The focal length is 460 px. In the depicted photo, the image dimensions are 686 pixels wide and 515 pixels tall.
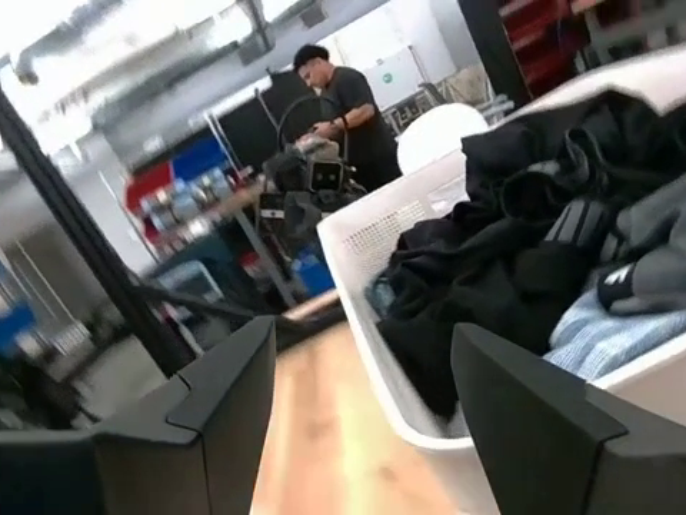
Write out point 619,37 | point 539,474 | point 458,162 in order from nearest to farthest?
1. point 539,474
2. point 458,162
3. point 619,37

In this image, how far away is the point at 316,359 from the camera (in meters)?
0.686

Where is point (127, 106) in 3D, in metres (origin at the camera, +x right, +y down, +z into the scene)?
(-2.215, -1.551, 4.673)

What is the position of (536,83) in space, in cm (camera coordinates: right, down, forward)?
(172.6, -155.1, 421.3)

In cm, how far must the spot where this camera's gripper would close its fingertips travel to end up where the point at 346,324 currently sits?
63.1

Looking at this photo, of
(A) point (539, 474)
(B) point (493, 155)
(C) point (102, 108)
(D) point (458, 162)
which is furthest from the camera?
(C) point (102, 108)

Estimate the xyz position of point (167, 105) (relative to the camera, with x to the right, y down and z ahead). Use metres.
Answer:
(-1.813, -1.574, 4.721)

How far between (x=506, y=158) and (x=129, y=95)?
5.150 m

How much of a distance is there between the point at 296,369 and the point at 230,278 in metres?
2.091

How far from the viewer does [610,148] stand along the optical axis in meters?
0.282

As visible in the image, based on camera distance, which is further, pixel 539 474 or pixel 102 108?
pixel 102 108

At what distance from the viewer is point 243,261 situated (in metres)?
2.872

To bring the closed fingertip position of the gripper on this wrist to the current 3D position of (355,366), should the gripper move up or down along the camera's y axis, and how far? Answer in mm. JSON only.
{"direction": "down", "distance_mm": 124}

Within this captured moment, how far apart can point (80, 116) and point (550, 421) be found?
18.043 ft

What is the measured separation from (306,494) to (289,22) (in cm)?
497.2

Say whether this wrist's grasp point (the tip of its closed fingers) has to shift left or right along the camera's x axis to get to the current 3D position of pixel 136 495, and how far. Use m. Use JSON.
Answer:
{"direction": "left", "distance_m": 0.025}

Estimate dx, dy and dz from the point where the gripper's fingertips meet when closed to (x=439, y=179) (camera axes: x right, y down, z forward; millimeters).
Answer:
(86, -94, 340)

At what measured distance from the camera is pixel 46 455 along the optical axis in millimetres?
34

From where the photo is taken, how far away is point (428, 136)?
1936 mm

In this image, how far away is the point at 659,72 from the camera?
0.366 m

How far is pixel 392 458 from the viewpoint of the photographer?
0.425 m

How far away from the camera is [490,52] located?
420.6cm

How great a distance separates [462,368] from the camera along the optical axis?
0.102m

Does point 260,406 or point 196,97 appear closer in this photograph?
point 260,406

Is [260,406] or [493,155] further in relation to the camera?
[493,155]

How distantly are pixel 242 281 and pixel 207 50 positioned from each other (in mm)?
3027

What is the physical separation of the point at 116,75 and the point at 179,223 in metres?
2.842
